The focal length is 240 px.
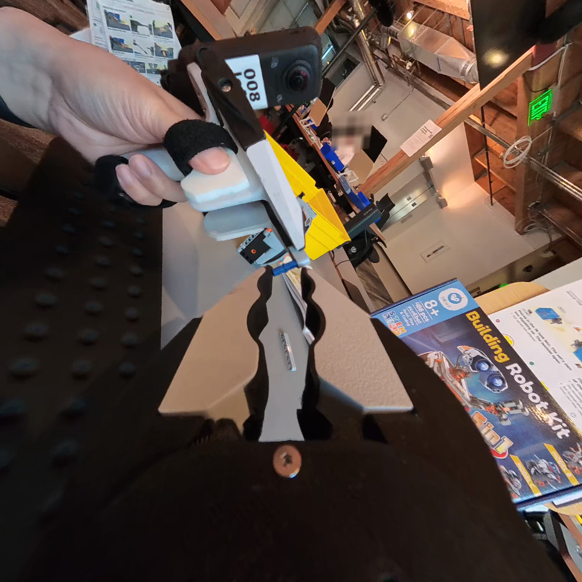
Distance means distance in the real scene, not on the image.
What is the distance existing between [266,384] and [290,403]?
53 mm

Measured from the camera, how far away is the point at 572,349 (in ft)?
1.39

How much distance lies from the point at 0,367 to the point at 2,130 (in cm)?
71.5

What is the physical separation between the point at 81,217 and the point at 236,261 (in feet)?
0.61

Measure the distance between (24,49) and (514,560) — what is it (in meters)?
0.29

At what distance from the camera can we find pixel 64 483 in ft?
0.38

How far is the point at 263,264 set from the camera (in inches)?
15.15

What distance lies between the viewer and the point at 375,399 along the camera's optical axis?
0.07 meters

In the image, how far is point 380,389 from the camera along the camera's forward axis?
0.224 feet

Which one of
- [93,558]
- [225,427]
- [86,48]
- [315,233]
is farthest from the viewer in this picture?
[315,233]

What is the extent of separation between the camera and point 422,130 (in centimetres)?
319.4

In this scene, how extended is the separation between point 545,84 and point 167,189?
4791 mm

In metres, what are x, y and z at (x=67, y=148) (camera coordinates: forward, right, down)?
(0.234, -0.214, -0.137)

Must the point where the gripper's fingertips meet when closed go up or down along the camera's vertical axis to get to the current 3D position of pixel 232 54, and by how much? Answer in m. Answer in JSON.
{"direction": "up", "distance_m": 0.162}

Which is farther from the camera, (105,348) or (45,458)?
(105,348)

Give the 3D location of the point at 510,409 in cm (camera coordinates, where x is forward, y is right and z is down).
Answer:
(36.5, 32.8, 17.7)

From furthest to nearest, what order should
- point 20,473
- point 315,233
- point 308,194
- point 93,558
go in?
point 308,194
point 315,233
point 20,473
point 93,558

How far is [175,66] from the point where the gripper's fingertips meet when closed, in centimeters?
18.5

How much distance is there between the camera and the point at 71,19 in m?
1.73

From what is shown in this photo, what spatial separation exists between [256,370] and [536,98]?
491.9cm

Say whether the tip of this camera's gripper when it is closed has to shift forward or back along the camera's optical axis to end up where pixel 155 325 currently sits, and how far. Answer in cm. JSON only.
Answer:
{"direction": "forward", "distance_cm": 4.2}

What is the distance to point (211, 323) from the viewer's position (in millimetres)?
92

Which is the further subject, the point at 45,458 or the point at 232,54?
the point at 232,54

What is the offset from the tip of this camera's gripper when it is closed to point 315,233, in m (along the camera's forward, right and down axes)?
(0.376, 0.055, -0.111)

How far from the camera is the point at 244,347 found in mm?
82

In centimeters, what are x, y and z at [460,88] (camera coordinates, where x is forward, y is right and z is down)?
(468.1, 325.7, -389.0)

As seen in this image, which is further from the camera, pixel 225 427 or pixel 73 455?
pixel 73 455
